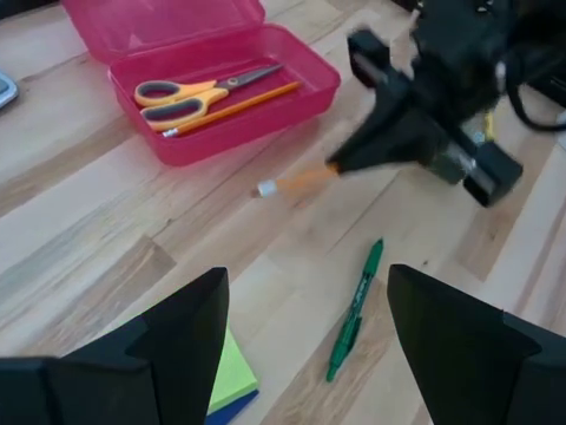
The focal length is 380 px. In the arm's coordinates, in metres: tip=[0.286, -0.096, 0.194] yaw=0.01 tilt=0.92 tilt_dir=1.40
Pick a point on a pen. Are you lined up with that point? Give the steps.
Pen: at (347, 337)
Spot straight below the gripper: (224, 383)
Gap right in the image ≈ 0.102 m
Gap up in the image ≈ 0.041 m
Image right, in the arm's axes = (cos(yaw), sin(yaw)) = (cos(0.01), sin(0.01)) = (1.000, 0.010)
Image up, in the arm's axes = (-sin(yaw), cos(yaw)) = (-0.010, 1.000)
Move = gap right × image right + gap up × image up = 0.102 × (1.000, 0.010) + 0.041 × (-0.010, 1.000) = (0.102, 0.042) m
Goal = tip + move = (0.286, -0.096) + (0.102, 0.042) = (0.388, -0.054) m
Length of the move = √(0.102² + 0.042²) = 0.110 m
Lined up (within 0.02 m)? 0.110 ≥ 0.02, so no
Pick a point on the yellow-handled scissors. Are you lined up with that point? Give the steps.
Yellow-handled scissors: at (182, 98)
Spot straight below the gripper: (224, 383)
Gap right in the image ≈ -0.062 m
Gap up in the image ≈ 0.284 m
Image right, in the arm's axes = (cos(yaw), sin(yaw)) = (cos(0.01), sin(0.01)) = (1.000, 0.010)
Image up, in the arm's axes = (-sin(yaw), cos(yaw)) = (-0.010, 1.000)
Move = gap right × image right + gap up × image up = -0.062 × (1.000, 0.010) + 0.284 × (-0.010, 1.000) = (-0.065, 0.283) m
Goal = tip + move = (0.286, -0.096) + (-0.065, 0.283) = (0.221, 0.187) m
Length of the move = √((-0.065)² + 0.283²) = 0.290 m
Lined up (within 0.02 m)? 0.290 ≥ 0.02, so no
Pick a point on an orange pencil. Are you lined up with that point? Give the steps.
Orange pencil: at (293, 86)
Spot straight below the gripper: (224, 383)
Gap right in the image ≈ 0.062 m
Gap up in the image ≈ 0.332 m
Image right, in the arm's axes = (cos(yaw), sin(yaw)) = (cos(0.01), sin(0.01)) = (1.000, 0.010)
Image up, in the arm's axes = (-sin(yaw), cos(yaw)) = (-0.010, 1.000)
Move = gap right × image right + gap up × image up = 0.062 × (1.000, 0.010) + 0.332 × (-0.010, 1.000) = (0.059, 0.333) m
Goal = tip + move = (0.286, -0.096) + (0.059, 0.333) = (0.345, 0.237) m
Length of the move = √(0.059² + 0.333²) = 0.338 m
Lined up (within 0.02 m)? 0.338 ≥ 0.02, so no
